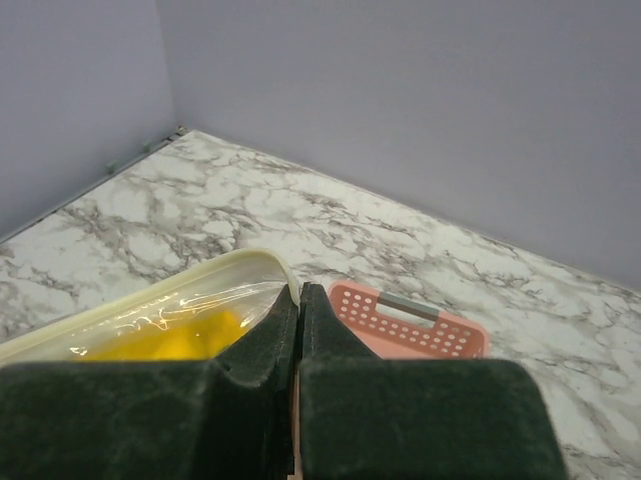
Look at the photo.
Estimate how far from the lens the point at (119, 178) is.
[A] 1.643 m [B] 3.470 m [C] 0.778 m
C

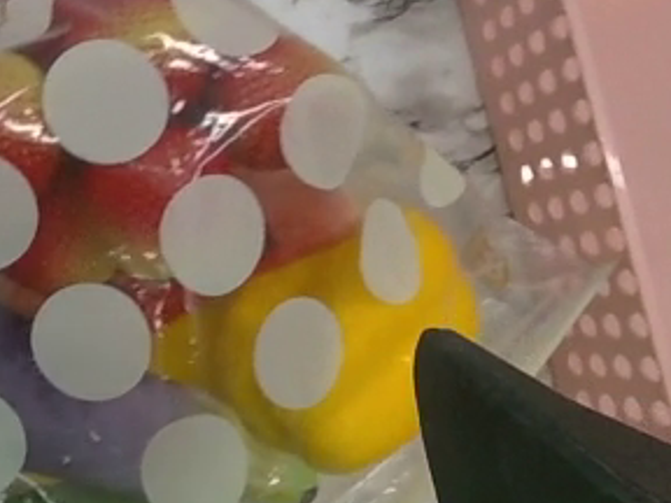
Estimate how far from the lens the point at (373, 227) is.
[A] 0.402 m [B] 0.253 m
B

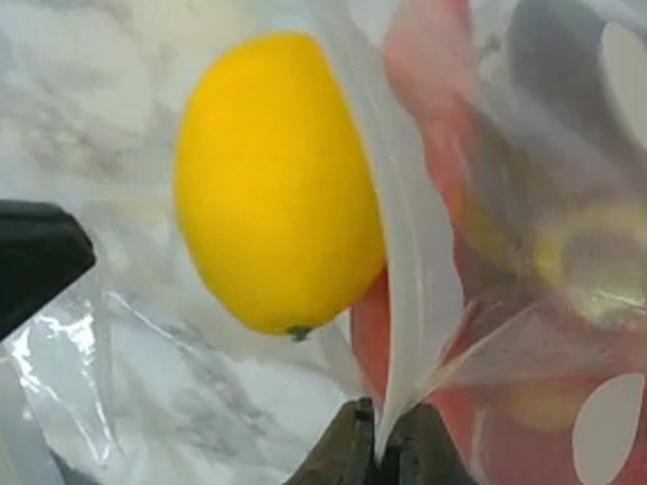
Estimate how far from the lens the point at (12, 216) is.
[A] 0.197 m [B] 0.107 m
A

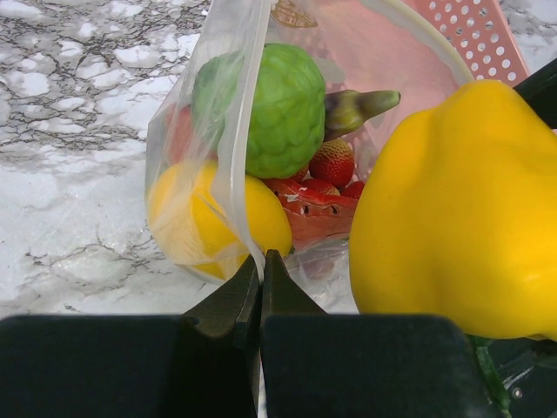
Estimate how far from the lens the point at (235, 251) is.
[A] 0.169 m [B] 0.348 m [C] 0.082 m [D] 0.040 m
A

